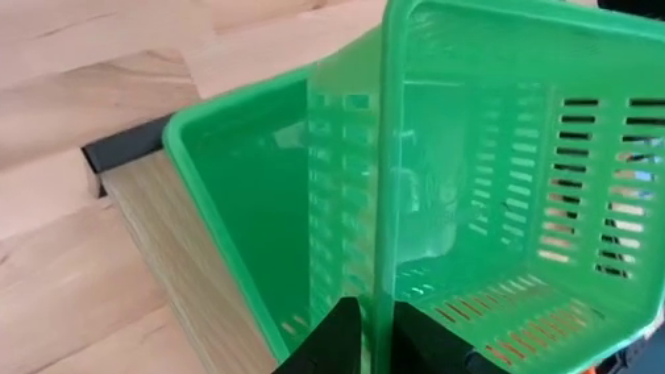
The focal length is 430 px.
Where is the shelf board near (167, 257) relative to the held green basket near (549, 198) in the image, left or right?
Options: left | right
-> left
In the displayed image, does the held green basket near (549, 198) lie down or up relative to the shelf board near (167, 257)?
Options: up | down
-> up
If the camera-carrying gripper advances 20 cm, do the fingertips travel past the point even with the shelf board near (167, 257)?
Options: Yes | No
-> Yes
